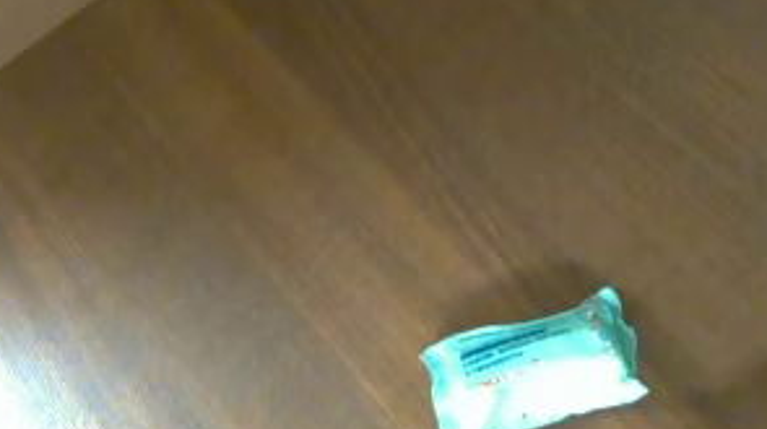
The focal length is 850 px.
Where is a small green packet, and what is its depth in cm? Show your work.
Pixel: (526, 375)
Edge pixels: (435, 403), (636, 338)
Span in the image = sqrt((636 - 435)^2 + (403 - 338)^2) = 211 px
Real span: about 11.5 cm
Depth = focal length * real span / span in the image = 850 * 11.5 / 211 = 46.3 cm
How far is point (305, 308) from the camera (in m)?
0.522
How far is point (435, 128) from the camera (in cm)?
56.2
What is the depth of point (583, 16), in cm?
58.4
